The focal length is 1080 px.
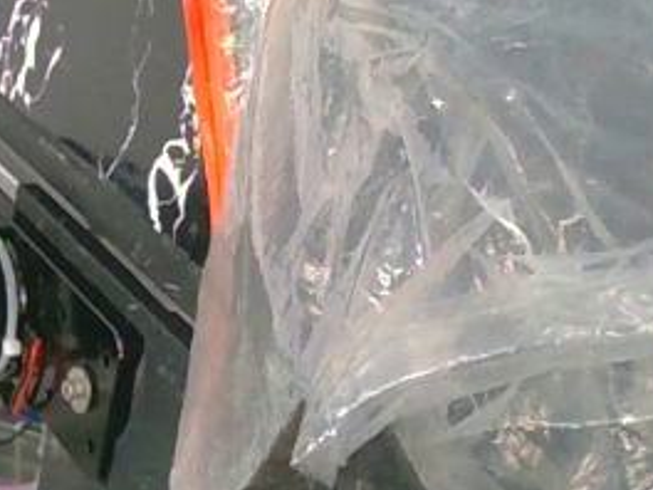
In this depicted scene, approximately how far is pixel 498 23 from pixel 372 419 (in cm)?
10.8

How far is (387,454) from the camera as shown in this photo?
120mm

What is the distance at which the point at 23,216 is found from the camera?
48.1 centimetres

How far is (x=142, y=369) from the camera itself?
0.414 meters

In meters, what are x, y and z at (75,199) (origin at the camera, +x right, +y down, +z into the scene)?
(-0.104, -0.019, 0.450)

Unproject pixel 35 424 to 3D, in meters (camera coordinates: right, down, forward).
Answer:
(-0.132, 0.082, 0.486)

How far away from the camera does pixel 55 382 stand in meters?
0.459

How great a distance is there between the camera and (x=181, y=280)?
15.37 inches

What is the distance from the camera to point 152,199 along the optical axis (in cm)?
40.1

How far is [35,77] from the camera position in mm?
474

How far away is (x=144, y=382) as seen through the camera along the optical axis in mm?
413

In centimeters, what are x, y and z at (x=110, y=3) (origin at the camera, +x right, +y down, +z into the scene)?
(-8.3, -9.2, 41.8)

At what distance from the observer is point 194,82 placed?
14.32 inches
